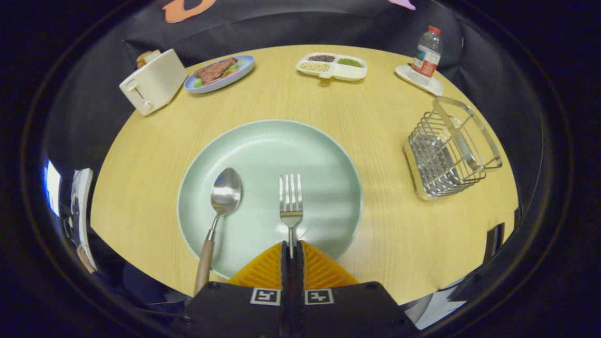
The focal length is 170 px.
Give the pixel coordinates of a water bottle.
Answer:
(425, 56)

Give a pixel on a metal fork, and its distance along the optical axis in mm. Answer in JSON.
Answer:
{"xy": [290, 198], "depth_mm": 181}

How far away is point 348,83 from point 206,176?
13.08 inches

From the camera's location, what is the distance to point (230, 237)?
0.162m

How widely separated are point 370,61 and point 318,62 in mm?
200

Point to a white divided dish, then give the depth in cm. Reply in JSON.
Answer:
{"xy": [332, 66], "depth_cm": 32.1}

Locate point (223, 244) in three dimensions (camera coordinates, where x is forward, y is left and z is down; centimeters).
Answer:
(15.7, 8.5, 9.6)

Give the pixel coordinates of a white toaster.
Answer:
(151, 82)

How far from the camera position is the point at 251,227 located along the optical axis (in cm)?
16.9

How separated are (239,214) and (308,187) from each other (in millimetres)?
85

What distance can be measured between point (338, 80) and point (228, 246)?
39.1cm

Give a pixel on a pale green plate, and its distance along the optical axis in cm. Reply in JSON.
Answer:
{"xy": [321, 151], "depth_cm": 20.2}

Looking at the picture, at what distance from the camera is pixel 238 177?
0.196 meters

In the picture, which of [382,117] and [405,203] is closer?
[405,203]

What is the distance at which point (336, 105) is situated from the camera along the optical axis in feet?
0.885

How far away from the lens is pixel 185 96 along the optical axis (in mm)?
340

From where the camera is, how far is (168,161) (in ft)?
0.746

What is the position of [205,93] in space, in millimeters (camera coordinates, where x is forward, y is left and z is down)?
(331, 233, -215)

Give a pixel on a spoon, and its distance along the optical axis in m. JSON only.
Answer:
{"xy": [224, 196], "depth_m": 0.180}

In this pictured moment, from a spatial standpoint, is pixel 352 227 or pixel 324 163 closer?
pixel 352 227

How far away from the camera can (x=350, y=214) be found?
16.1 centimetres

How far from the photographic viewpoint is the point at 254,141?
220mm

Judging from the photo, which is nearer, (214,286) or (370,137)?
(214,286)
